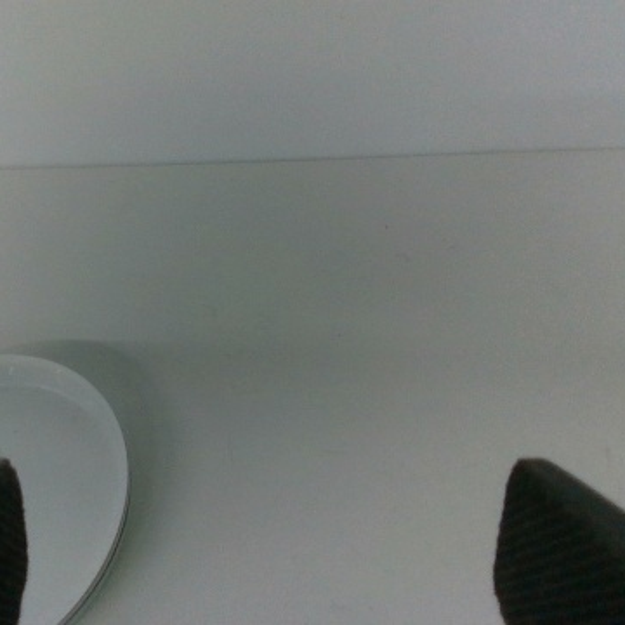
Distance from the fingertips to the white shallow bowl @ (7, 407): 40.9 centimeters.
